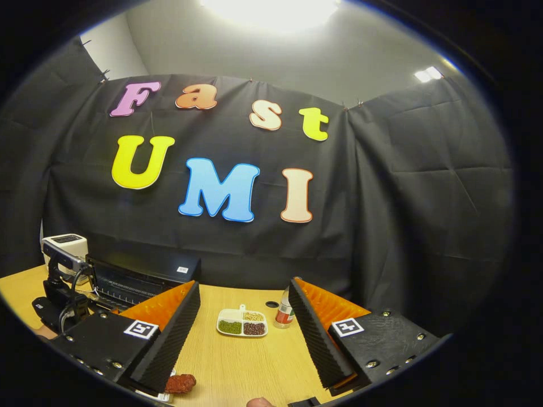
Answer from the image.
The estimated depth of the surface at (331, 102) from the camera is 109.6 centimeters.
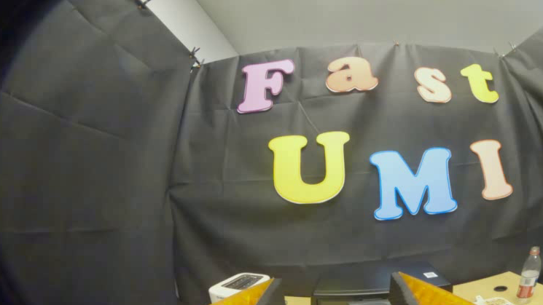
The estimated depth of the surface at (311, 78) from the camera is 113.4 centimeters.
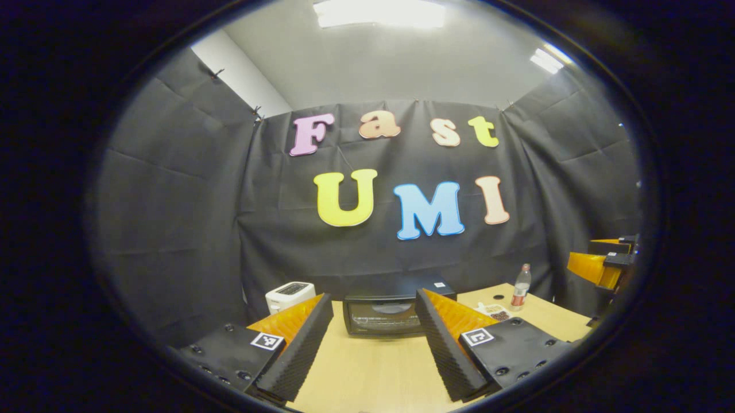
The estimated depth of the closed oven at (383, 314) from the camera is 50.6 centimeters.
